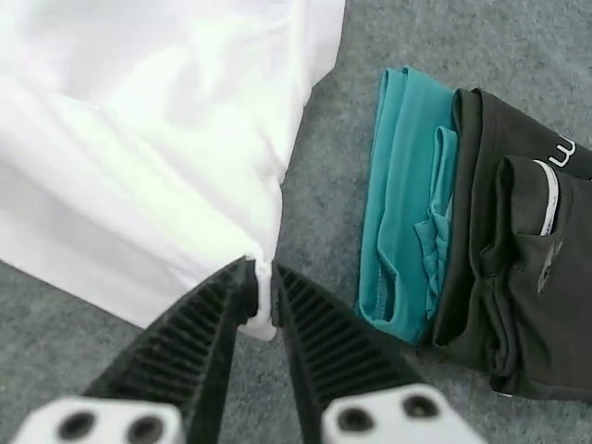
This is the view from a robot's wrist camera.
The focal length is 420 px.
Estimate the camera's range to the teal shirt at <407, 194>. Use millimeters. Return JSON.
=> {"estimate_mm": 224}
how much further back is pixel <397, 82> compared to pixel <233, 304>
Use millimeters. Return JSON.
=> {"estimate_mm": 122}
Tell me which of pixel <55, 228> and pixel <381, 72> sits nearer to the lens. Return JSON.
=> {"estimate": "pixel <55, 228>"}
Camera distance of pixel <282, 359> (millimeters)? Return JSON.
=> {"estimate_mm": 191}
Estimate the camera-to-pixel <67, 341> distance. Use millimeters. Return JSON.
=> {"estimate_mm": 159}
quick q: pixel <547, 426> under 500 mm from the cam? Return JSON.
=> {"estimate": true}
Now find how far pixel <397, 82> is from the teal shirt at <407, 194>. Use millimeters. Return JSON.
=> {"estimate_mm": 63}
